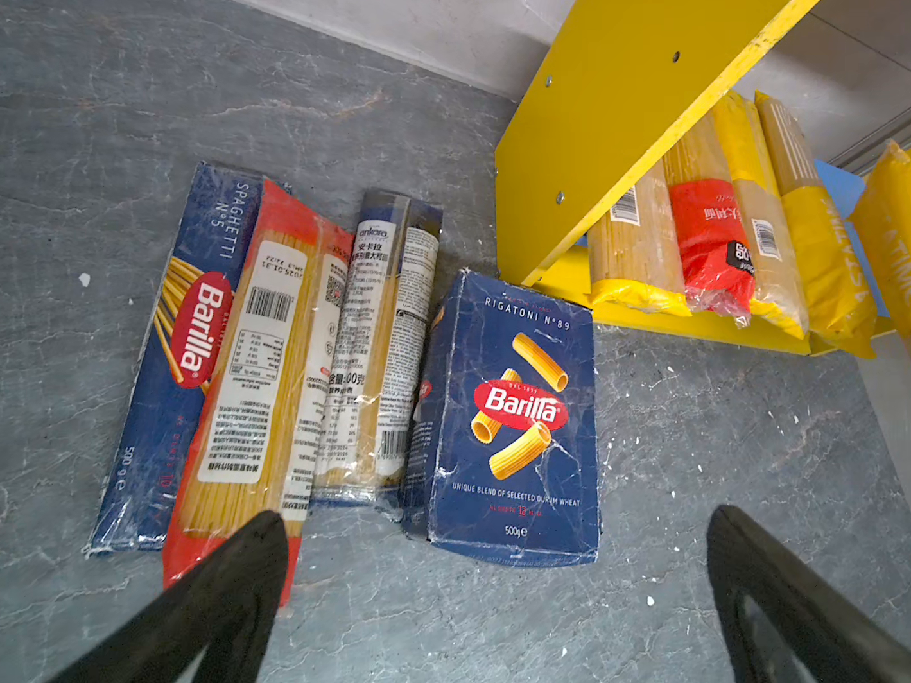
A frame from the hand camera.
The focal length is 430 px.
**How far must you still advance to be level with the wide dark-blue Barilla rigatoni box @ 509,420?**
18.9 centimeters

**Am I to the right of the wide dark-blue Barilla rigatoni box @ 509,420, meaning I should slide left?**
nope

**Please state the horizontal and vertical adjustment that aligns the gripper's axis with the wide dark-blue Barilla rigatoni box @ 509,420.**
right 1.1 centimeters / down 13.8 centimeters

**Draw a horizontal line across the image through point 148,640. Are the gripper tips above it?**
yep

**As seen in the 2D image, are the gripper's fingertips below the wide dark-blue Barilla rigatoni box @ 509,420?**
yep

